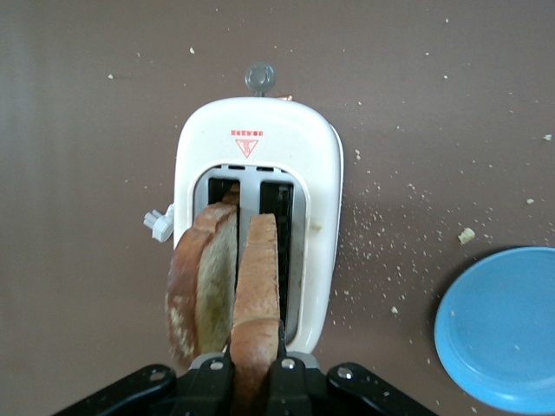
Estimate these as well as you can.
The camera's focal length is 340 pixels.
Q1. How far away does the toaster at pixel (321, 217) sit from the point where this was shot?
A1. 24.8 cm.

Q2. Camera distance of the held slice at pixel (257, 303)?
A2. 14.0 cm.

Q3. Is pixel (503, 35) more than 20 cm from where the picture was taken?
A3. Yes.

